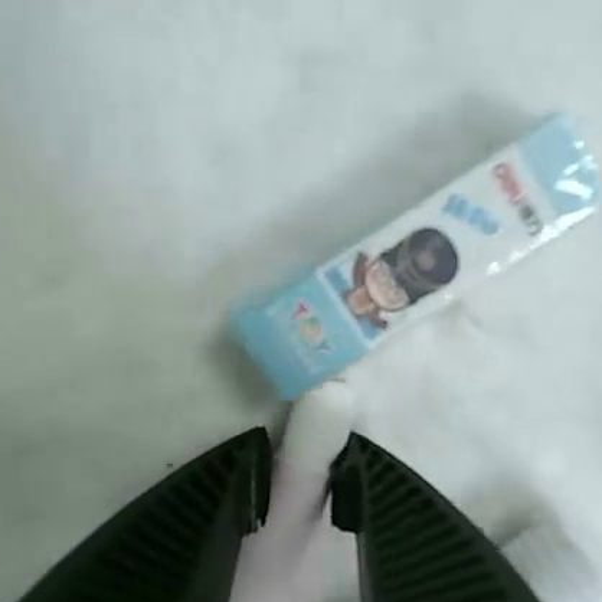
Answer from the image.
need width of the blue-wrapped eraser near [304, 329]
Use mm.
20 mm
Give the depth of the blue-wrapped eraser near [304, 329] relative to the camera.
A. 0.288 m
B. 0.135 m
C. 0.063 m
B
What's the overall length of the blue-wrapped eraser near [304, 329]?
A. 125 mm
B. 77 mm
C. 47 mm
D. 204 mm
B
